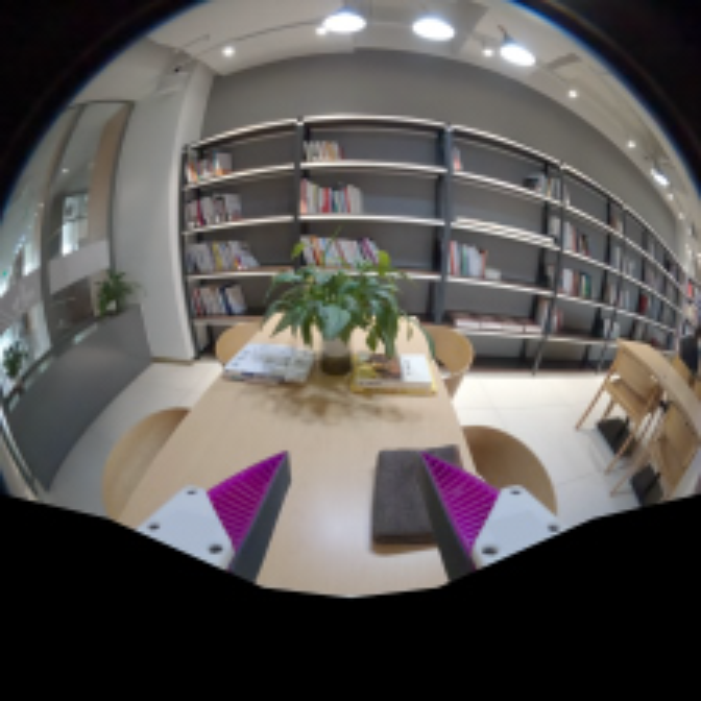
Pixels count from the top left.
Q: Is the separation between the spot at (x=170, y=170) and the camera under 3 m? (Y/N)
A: Y
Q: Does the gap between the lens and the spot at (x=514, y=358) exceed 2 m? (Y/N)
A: Y
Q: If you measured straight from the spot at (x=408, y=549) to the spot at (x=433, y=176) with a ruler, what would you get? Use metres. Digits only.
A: 2.25
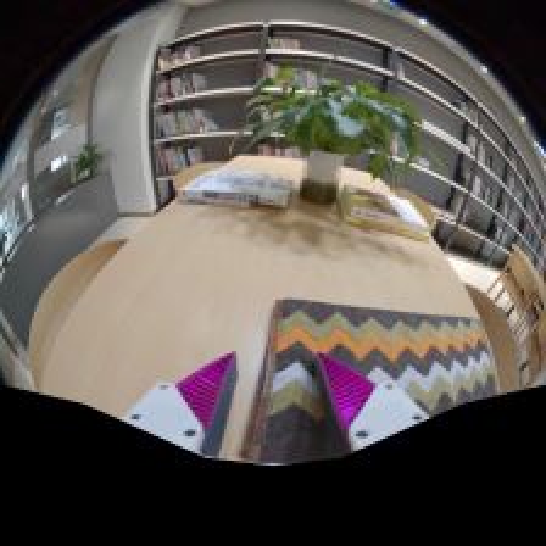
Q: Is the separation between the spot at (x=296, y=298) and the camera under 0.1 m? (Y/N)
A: N
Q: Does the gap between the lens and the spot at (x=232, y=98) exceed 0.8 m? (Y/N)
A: Y
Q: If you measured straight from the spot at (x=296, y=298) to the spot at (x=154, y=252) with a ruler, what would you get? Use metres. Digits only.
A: 0.24
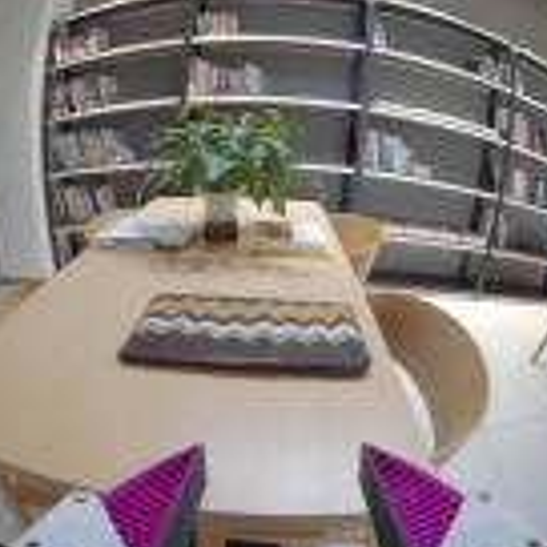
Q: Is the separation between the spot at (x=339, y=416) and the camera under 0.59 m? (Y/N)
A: Y
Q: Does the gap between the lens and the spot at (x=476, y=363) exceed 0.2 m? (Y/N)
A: Y
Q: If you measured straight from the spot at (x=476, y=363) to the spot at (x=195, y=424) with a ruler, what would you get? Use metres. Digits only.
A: 0.46
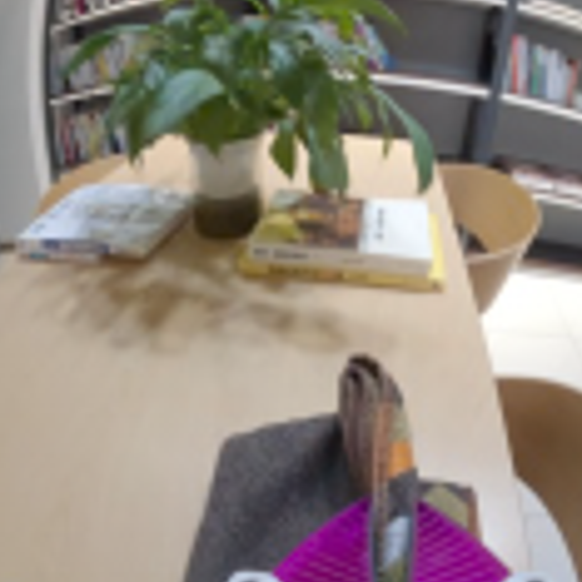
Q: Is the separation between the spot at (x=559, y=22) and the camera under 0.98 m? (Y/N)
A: N
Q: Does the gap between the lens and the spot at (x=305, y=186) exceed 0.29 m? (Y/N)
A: Y
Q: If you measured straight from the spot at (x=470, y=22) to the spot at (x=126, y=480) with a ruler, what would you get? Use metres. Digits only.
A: 2.06
